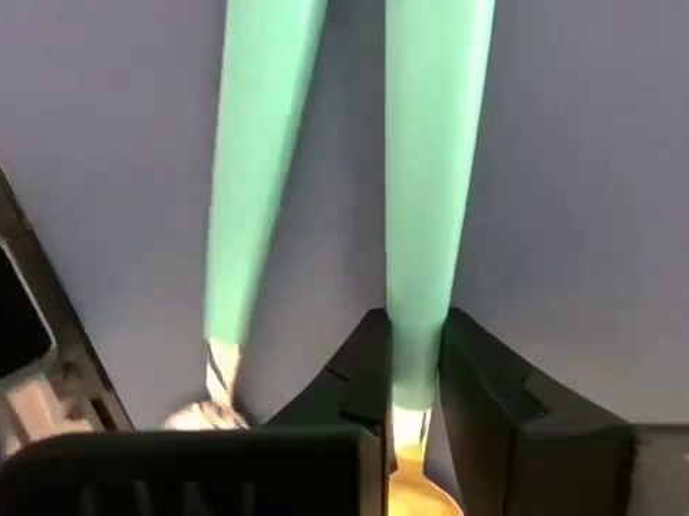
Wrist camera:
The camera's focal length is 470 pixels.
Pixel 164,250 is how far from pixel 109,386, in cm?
Around 6.0 cm.
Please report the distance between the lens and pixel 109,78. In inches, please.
About 5.0 in from the camera.
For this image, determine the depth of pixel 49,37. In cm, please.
Somewhere near 12.9 cm.
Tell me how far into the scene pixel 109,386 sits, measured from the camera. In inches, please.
Pixel 109,386 sits about 6.5 in away.
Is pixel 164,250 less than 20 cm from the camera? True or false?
true
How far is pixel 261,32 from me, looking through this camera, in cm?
9.4 cm from the camera.
